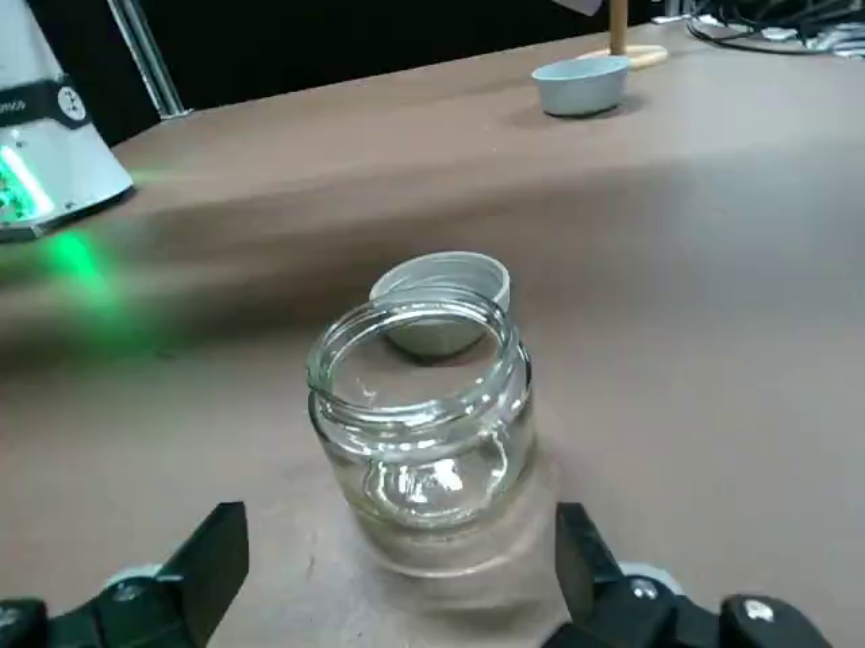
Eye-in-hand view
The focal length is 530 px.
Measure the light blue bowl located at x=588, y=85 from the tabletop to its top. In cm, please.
Approximately 4.5cm
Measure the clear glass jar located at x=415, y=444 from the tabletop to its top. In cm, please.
Approximately 5.4cm
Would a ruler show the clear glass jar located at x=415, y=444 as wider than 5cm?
Yes
